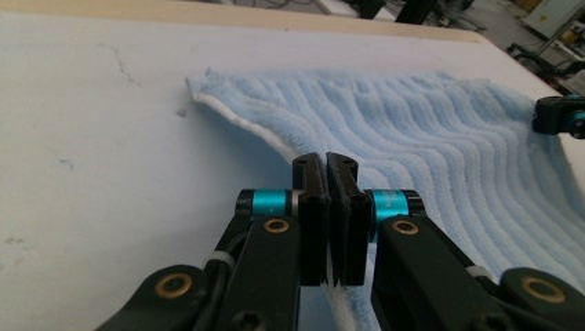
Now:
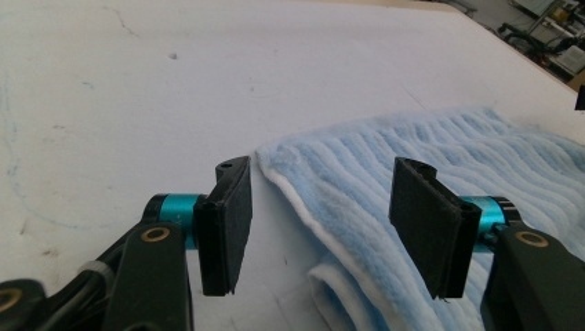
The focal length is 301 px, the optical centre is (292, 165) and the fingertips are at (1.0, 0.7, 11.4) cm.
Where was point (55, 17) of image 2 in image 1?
[36, 59]
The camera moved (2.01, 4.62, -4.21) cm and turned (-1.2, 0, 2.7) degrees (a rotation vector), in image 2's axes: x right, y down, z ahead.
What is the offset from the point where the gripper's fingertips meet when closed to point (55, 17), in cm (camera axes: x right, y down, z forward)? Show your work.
Same point in image 1: (36, 59)
Lens distortion: small
Without the rotation = (36, 59) rotated by (1.2, 0, -2.7) degrees = (29, 64)
Disparity in y = 64 - 17 = 47 px
Pixels from centre = 64 - 165 = -101 px
Depth = (focal length * move down - pixels from centre * move ahead) / disparity = (301 * 4.62 - (-101) * (-4.21)) / 47 = (1390.62 - 425.21) / 47 = 965.41 / 47 = 20.5 cm
Right of the camera ~ -16.3 cm
Down from the camera ~ -10.2 cm
From the fingertips = (right, down, depth) - fingertips = (-16.3, -10.2, 20.5) - (1.0, 0.7, 11.4) = (-17.3, -10.9, 9.1) cm
Between the fingers? no
